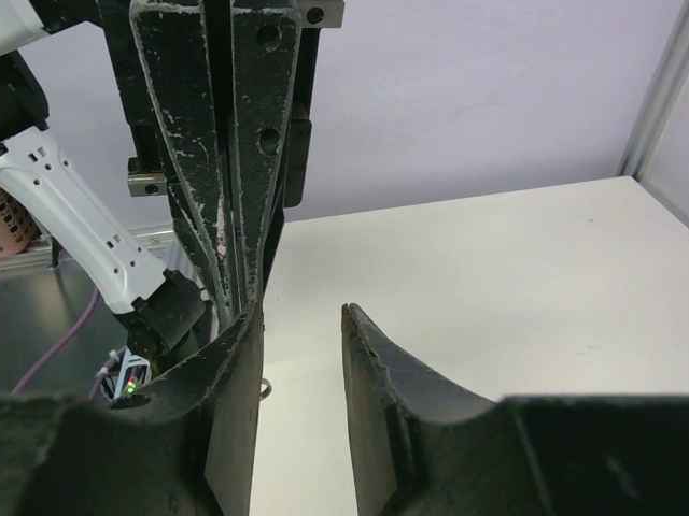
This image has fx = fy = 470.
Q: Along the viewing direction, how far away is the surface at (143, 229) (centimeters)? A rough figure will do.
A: Approximately 81 cm
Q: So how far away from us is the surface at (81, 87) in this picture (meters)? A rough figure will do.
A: Approximately 0.64 m
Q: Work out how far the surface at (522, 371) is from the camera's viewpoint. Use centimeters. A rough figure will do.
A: Approximately 56 cm
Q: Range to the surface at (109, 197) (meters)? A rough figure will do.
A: Approximately 0.77 m
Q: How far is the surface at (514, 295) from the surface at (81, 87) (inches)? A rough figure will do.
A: Approximately 27 in
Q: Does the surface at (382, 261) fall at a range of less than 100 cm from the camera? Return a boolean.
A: True
